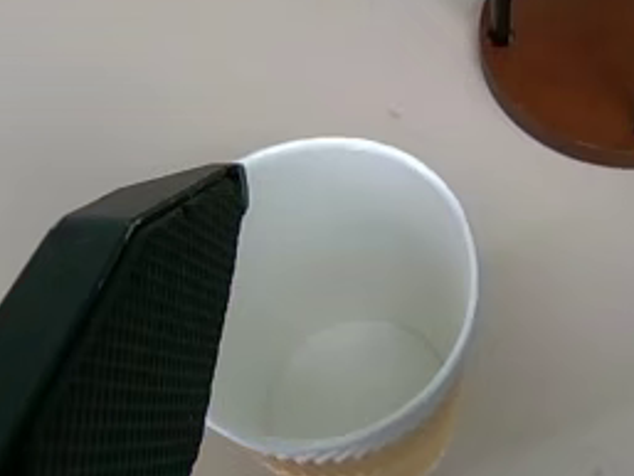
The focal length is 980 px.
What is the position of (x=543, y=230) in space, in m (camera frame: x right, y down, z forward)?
(0.073, -0.002, 0.309)

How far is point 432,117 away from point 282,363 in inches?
3.93

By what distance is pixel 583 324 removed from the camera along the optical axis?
0.294 m

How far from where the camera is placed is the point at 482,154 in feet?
1.067

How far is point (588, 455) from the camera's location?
0.276 metres

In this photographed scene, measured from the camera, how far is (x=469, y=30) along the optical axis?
348mm

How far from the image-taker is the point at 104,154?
34.7 cm

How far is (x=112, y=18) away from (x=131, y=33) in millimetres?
11

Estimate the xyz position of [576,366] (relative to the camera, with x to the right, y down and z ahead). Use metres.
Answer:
(0.077, 0.038, 0.288)

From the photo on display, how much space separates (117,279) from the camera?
0.076 metres

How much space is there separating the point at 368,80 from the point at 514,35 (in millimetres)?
54

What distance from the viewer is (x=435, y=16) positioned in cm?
35.2

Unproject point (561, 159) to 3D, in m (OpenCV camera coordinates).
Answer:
(0.082, -0.026, 0.321)

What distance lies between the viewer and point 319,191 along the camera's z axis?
24.2 cm

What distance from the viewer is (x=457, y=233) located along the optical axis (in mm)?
221
